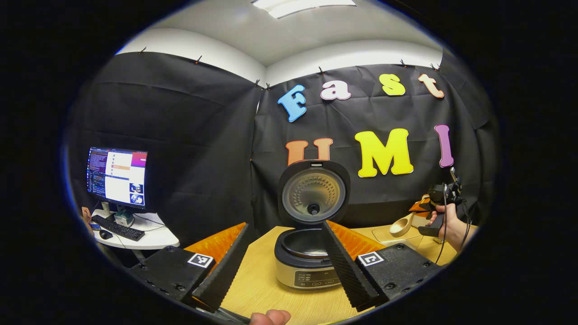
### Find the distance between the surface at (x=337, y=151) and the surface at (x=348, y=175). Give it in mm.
466 millimetres.

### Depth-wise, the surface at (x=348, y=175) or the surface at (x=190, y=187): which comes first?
The surface at (x=348, y=175).

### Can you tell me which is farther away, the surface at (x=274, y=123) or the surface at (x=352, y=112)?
The surface at (x=274, y=123).

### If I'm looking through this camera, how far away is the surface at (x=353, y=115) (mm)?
780 millimetres.

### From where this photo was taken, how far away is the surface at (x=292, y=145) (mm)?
971 millimetres.

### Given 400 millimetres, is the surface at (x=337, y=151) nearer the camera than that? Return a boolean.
False

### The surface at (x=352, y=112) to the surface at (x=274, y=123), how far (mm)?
601 millimetres.

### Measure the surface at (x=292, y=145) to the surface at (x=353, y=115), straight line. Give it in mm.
468 millimetres.

